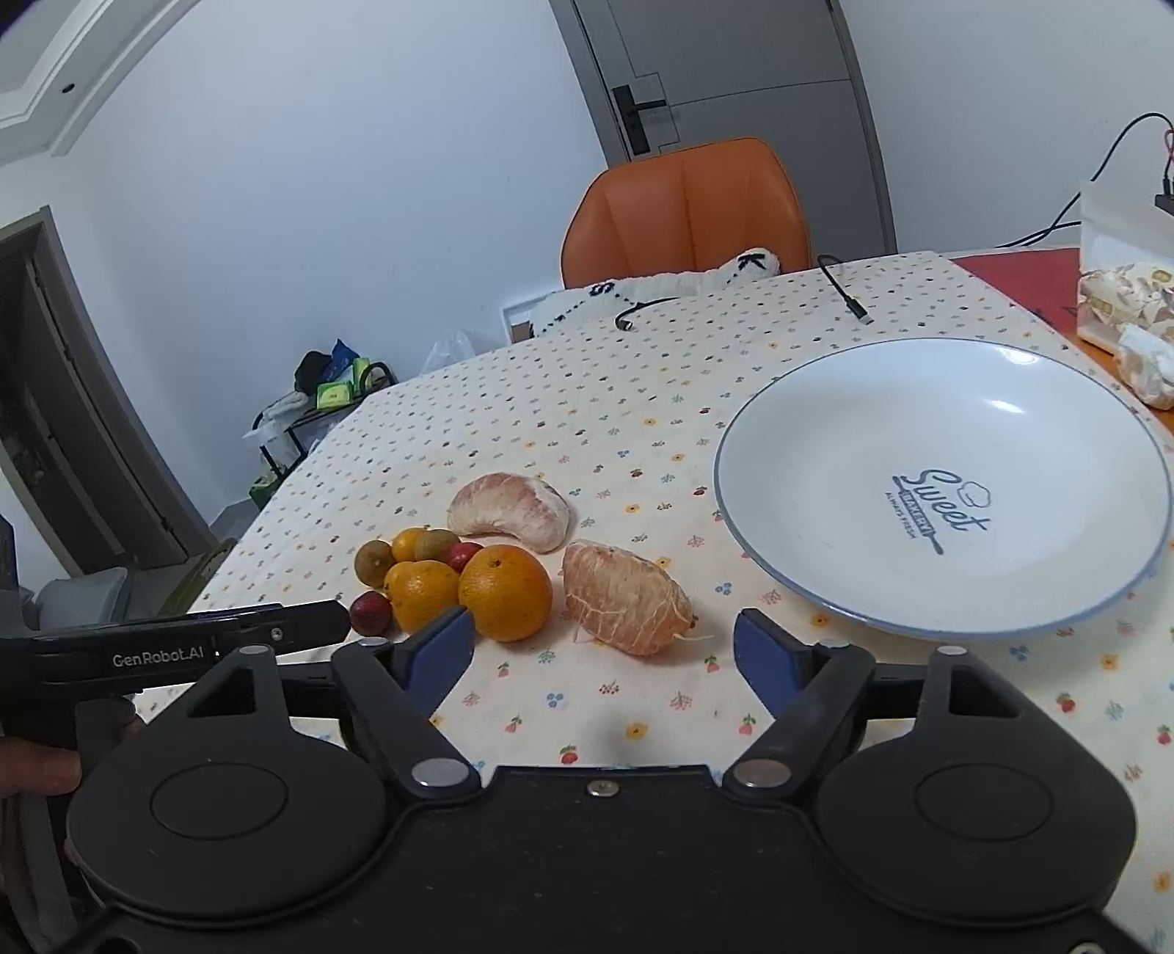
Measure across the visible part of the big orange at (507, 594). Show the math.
Actual size: about 4.2 cm
Edge pixels: (480, 550), (532, 634)
Size in the image = sqrt((532 - 480)^2 + (634 - 550)^2) = 99 px
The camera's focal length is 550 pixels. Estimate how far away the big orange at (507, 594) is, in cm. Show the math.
Depth = focal length * actual size / size in the image = 550 * 4.2 / 99 = 23.3 cm
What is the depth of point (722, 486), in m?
0.214
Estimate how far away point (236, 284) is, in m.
1.726
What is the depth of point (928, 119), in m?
0.983
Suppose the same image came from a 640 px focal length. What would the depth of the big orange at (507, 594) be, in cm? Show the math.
Depth = focal length * actual size / size in the image = 640 * 4.2 / 99 = 27.2 cm
